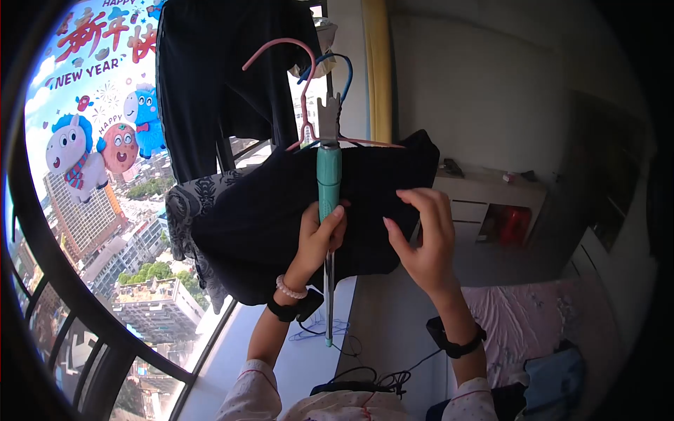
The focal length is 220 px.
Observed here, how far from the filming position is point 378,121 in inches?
47.37

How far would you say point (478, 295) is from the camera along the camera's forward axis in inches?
41.82

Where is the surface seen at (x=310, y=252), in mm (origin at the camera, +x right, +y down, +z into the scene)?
(-35, 63, 293)

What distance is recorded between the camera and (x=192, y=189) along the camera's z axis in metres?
0.223

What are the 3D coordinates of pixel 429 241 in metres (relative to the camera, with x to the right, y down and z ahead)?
(0.100, 0.036, 0.213)

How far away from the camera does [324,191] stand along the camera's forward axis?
0.269m

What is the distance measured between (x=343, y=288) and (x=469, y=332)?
1.087 metres

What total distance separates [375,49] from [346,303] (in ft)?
4.991

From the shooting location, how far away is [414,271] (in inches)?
9.34

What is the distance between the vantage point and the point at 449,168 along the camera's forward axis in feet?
6.197

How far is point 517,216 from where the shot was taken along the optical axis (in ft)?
6.392

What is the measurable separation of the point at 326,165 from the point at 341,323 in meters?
1.070

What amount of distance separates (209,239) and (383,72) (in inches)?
49.06

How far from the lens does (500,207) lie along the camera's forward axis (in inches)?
77.21

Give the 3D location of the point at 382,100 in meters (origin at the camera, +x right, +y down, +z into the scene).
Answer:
(0.276, -0.627, 1.135)

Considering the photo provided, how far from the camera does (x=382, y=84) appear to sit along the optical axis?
109.6cm
